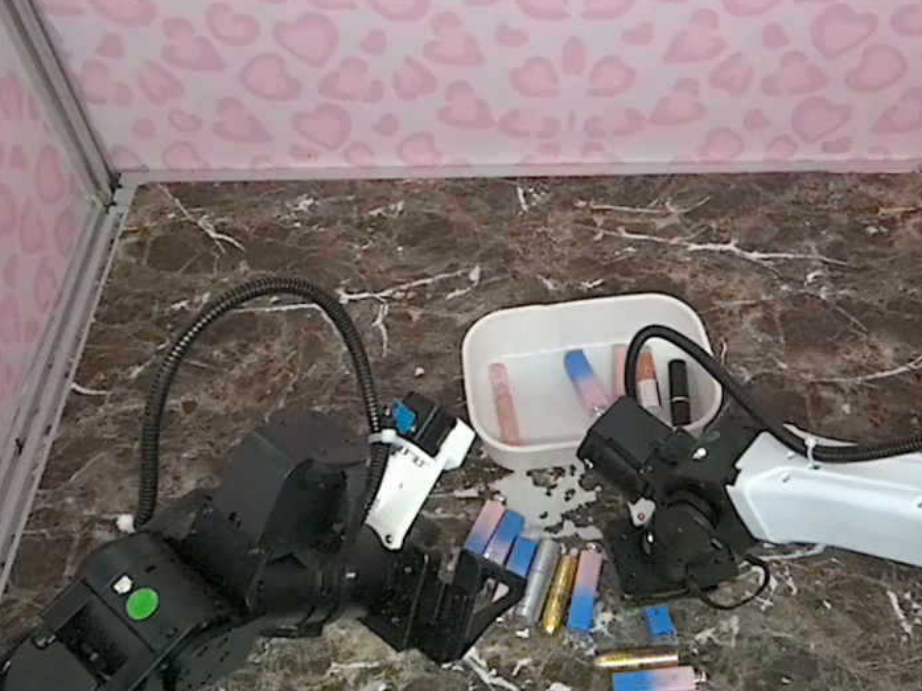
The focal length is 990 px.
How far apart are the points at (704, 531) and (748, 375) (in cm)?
41.3
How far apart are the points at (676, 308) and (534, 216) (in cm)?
25.0
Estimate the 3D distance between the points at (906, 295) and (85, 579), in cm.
91.1
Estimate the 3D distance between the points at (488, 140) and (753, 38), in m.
0.343
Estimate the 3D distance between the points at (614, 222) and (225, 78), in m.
0.494
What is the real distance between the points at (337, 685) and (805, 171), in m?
0.809
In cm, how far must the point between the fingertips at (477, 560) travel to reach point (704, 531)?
16.3
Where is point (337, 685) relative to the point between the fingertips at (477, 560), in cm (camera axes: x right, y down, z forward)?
-12.8, 15.3, 14.8
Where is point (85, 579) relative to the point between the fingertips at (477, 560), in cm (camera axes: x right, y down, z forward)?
-18.7, -5.5, -20.8
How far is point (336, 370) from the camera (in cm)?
106.0
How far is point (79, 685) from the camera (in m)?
0.464
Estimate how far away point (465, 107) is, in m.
1.201
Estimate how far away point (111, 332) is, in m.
1.100
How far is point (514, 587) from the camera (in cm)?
65.9
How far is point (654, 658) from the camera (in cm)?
84.8
